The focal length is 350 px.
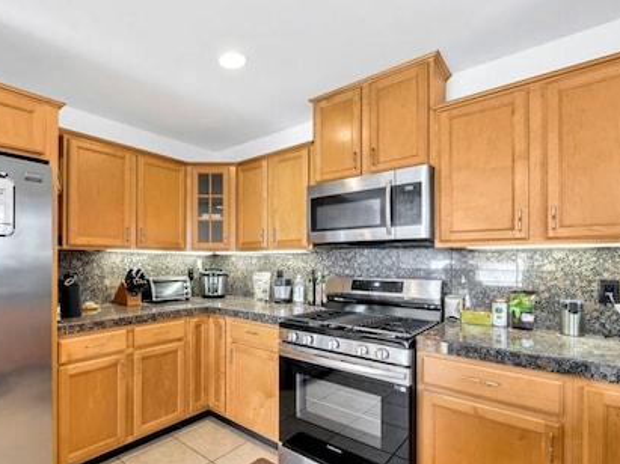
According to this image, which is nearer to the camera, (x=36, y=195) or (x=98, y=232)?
(x=36, y=195)

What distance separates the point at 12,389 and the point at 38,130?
137cm

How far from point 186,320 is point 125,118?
1.75 metres

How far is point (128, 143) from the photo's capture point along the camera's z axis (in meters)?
2.91

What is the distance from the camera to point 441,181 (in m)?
2.25

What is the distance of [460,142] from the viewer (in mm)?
2211

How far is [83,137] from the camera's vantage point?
227 cm

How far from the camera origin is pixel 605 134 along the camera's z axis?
192 cm

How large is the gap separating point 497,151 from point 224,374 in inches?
90.0

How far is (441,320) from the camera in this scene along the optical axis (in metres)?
2.35

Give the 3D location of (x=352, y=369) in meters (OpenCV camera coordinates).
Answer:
(0.20, 0.77, 1.93)

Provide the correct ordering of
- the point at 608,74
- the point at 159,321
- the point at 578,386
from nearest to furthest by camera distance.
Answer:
the point at 578,386
the point at 608,74
the point at 159,321

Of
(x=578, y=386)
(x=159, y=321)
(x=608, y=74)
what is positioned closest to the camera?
(x=578, y=386)

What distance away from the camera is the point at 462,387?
170 centimetres

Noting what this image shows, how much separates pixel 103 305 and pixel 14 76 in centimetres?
169

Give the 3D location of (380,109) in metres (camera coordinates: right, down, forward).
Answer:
(0.40, -0.76, 2.41)

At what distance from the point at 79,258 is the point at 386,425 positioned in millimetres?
2413

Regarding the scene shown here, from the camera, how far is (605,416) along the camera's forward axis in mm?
1483

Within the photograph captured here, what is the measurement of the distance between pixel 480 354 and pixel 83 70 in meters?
2.68

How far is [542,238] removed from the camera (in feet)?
6.56

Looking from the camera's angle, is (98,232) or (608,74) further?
(98,232)

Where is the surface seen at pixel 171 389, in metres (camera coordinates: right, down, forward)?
(-1.05, 1.19, 2.36)

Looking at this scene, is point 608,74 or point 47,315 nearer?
point 47,315
